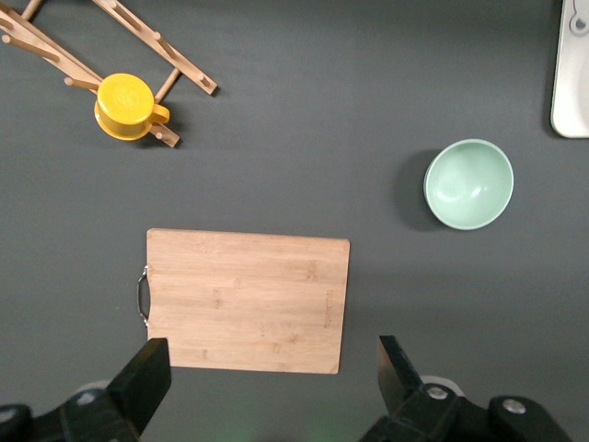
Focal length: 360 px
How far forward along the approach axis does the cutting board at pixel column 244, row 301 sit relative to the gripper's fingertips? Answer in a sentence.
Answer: Measured along the approach axis, the fingertips are short of the cutting board at pixel column 244, row 301 by 0.428 meters.
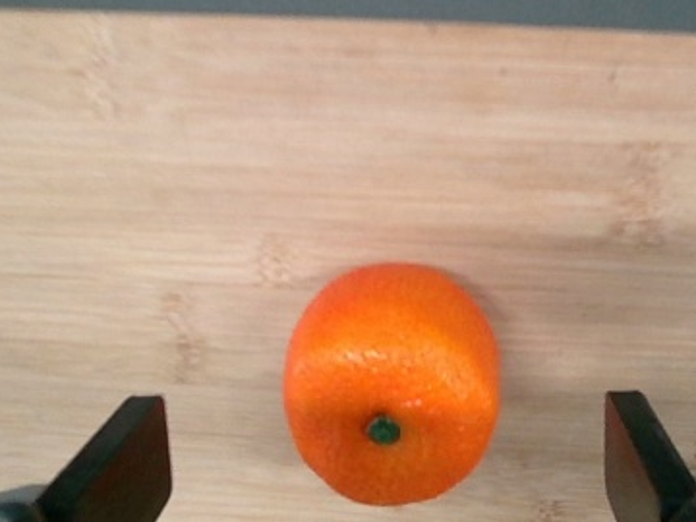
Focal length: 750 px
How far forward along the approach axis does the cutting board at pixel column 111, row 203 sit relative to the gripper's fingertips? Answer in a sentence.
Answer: Measured along the approach axis, the fingertips are short of the cutting board at pixel column 111, row 203 by 0.098 meters.
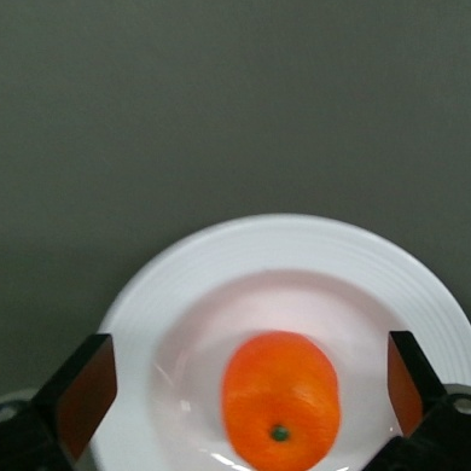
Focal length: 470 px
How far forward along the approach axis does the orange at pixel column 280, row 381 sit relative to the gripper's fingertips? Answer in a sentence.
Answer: Measured along the approach axis, the fingertips are short of the orange at pixel column 280, row 381 by 0.068 meters.
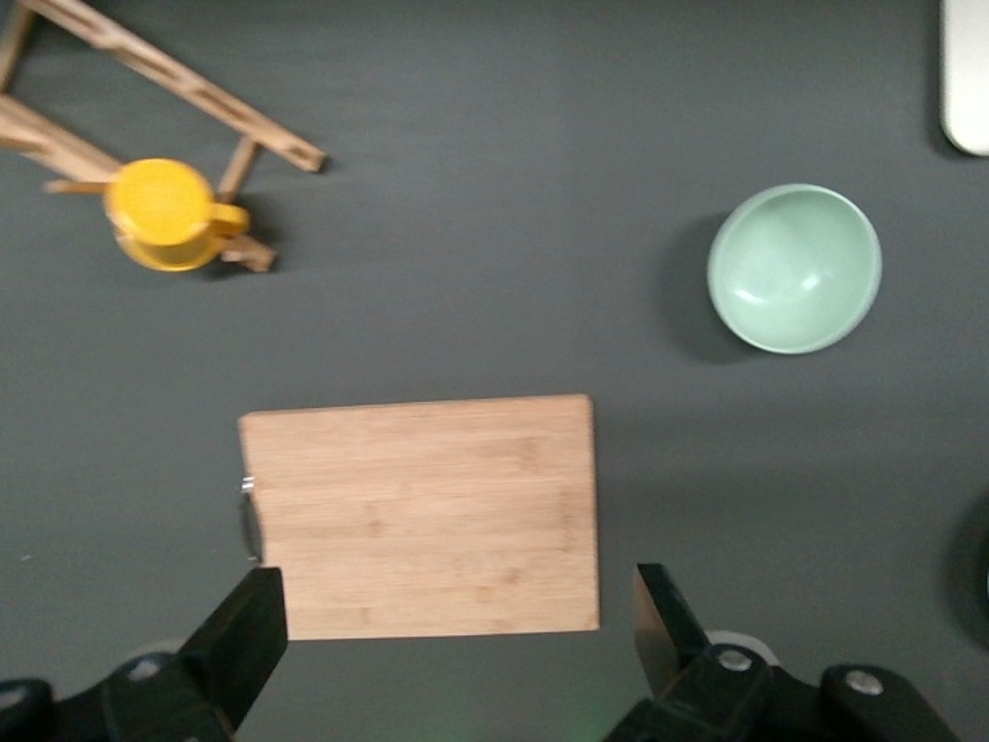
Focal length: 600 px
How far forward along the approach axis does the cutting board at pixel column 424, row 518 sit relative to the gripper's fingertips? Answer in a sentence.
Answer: Measured along the approach axis, the fingertips are short of the cutting board at pixel column 424, row 518 by 0.409 meters.
